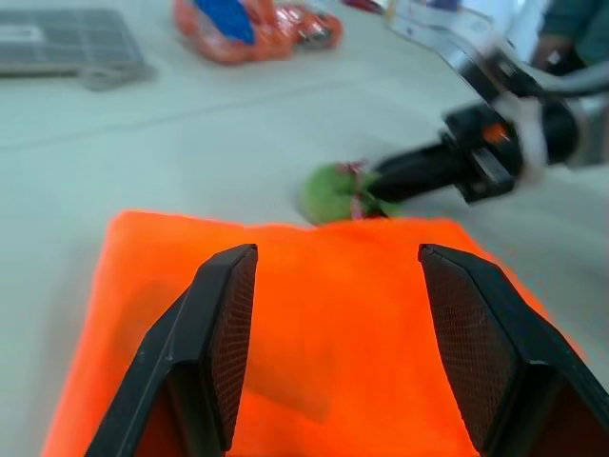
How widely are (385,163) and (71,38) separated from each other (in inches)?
13.78

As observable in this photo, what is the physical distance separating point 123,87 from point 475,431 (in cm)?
38.7

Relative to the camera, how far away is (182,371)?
5.9 centimetres

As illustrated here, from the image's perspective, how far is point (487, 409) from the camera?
0.066 metres

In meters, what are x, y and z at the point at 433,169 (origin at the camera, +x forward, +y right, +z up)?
(0.251, 0.088, 0.041)

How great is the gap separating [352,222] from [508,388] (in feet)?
0.569

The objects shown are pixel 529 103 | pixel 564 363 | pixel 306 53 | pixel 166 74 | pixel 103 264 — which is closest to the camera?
pixel 564 363

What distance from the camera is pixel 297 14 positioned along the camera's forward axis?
480 millimetres

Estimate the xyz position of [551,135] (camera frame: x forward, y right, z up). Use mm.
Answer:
(235, 158, 60)

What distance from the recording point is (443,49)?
22.3cm

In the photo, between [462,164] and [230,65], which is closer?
[462,164]

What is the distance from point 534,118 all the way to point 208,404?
0.250 metres

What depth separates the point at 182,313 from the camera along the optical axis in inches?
2.67

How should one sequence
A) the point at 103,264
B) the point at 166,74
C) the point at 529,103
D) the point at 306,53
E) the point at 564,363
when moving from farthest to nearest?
the point at 306,53 > the point at 166,74 > the point at 529,103 > the point at 103,264 > the point at 564,363

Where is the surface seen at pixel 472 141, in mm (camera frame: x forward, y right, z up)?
(237, 108, 57)

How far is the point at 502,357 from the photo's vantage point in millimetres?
62

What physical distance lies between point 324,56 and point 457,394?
52.7cm

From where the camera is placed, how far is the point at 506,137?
233 millimetres

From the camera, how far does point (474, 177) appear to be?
24.9 centimetres

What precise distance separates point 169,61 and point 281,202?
26.5cm

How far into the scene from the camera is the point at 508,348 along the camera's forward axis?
6.1 centimetres

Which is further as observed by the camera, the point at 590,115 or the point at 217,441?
the point at 590,115

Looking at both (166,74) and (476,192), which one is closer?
(476,192)
